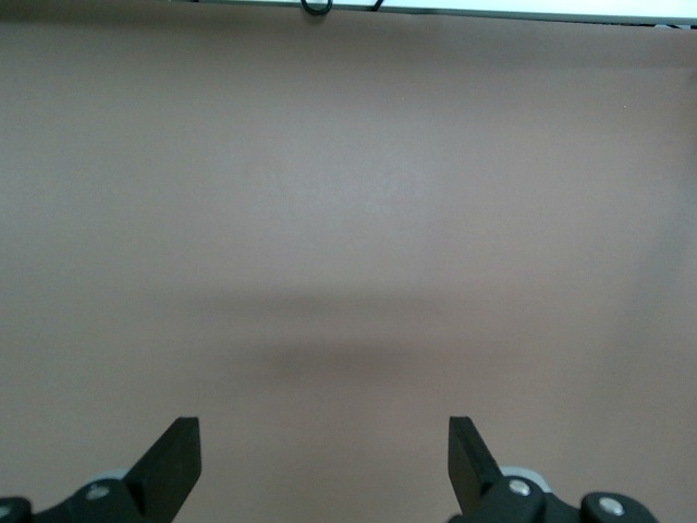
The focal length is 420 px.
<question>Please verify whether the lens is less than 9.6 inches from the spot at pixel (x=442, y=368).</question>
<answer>No.</answer>
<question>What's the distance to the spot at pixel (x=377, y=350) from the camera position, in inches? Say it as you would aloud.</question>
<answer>Twenty-two inches.</answer>
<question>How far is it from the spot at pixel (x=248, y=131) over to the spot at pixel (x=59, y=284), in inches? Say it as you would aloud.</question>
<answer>Twelve inches.</answer>
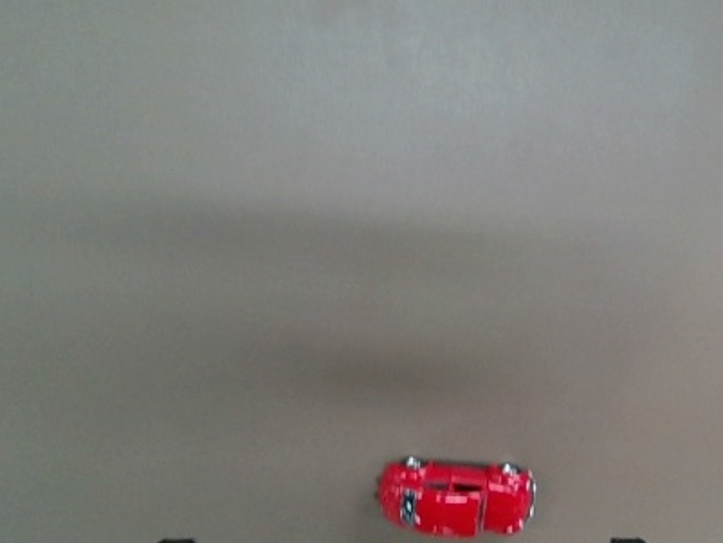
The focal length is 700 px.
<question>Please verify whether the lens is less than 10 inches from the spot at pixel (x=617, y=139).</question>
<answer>No.</answer>
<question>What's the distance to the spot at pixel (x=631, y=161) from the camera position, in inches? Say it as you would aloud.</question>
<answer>Seventeen inches.</answer>
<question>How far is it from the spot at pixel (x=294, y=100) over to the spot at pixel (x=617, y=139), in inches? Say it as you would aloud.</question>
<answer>Eight inches.</answer>
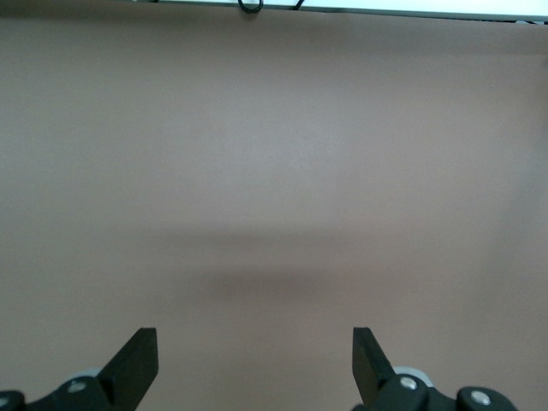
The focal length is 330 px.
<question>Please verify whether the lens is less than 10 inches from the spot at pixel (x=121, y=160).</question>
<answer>No.</answer>
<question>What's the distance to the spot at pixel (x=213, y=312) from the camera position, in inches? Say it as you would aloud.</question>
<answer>Twenty-two inches.</answer>
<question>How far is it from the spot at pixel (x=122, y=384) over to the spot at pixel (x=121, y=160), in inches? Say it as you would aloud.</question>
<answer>Nineteen inches.</answer>
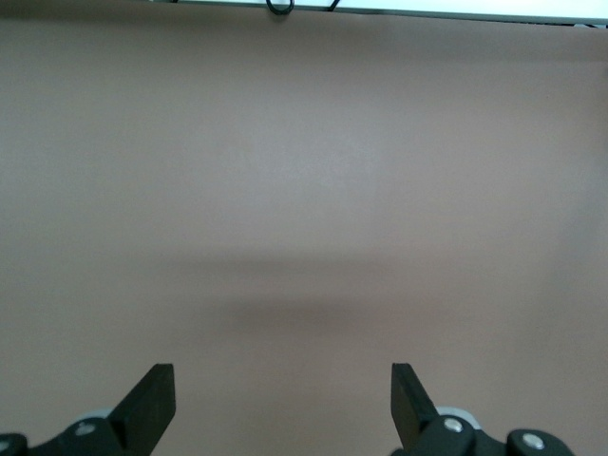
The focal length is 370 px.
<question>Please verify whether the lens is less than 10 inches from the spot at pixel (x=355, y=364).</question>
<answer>No.</answer>
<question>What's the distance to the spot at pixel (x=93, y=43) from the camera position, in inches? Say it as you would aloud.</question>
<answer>Twenty-one inches.</answer>
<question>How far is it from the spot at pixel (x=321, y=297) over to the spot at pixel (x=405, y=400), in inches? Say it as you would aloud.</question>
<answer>Seventeen inches.</answer>
